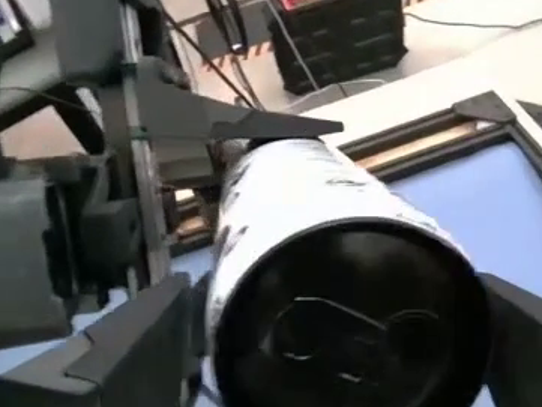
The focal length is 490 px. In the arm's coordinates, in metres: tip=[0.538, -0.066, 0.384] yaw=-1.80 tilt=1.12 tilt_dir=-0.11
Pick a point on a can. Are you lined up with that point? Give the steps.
Can: at (347, 307)
Going straight down, the gripper lands at: (336, 296)
Offset right in the picture ≈ 0.003 m
Offset up in the picture ≈ -0.009 m
Picture right, in the arm's axes = (cos(yaw), sin(yaw)) = (cos(-1.80), sin(-1.80)) = (-0.227, -0.974)
Picture up, in the arm's axes = (-sin(yaw), cos(yaw)) = (0.974, -0.227)
Move = offset right · picture right + offset up · picture up = 0.003 · (-0.227, -0.974) + (-0.009) · (0.974, -0.227) = (-0.009, -0.001) m
Goal = tip + move = (0.538, -0.066) + (-0.009, -0.001) = (0.529, -0.067) m
Length of the move = √((-0.009)² + (-0.001)²) = 0.009 m
Lined up (within 0.02 m)? 0.009 < 0.02, so yes
